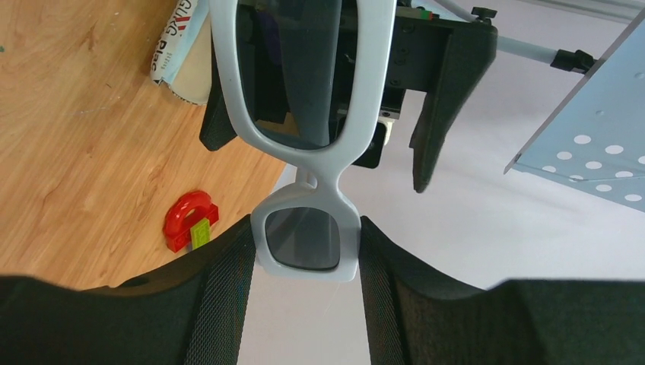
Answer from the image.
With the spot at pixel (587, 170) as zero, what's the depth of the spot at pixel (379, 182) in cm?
around 22.3cm
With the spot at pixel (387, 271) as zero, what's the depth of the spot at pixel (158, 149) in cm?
around 34.0cm
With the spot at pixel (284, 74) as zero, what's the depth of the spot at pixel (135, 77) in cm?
around 26.5cm
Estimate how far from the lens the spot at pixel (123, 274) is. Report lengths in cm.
around 46.3cm
